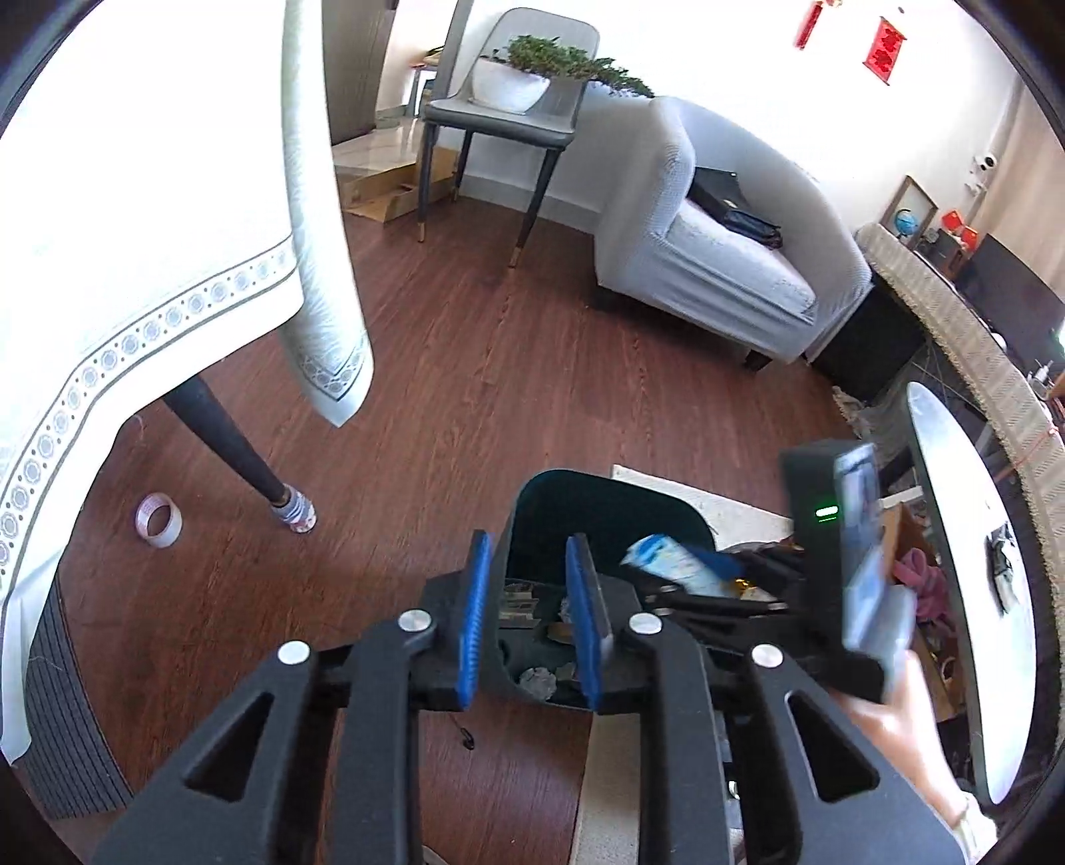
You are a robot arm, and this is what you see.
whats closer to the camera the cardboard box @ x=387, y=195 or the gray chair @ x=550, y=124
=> gray chair
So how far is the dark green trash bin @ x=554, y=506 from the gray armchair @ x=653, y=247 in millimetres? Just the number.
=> 715
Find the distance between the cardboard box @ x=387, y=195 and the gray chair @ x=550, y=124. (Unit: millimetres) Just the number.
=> 655
